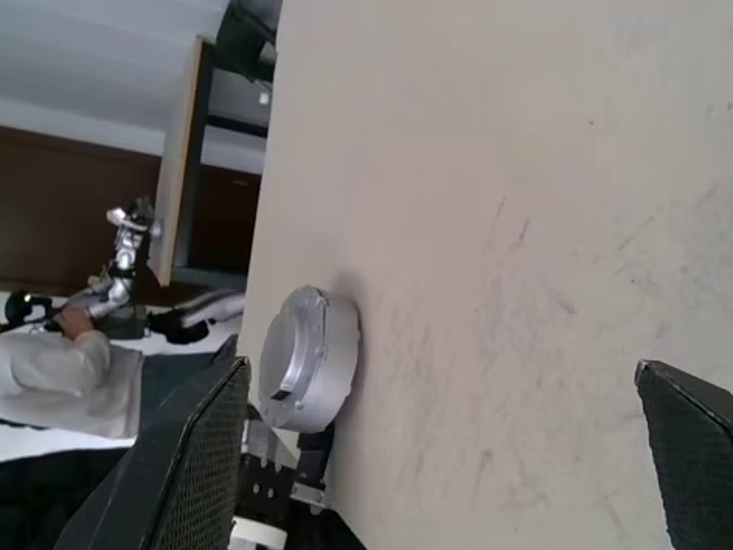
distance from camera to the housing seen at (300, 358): 36.2 cm.
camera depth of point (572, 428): 19.1 cm.
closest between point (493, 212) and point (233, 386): Point (233, 386).
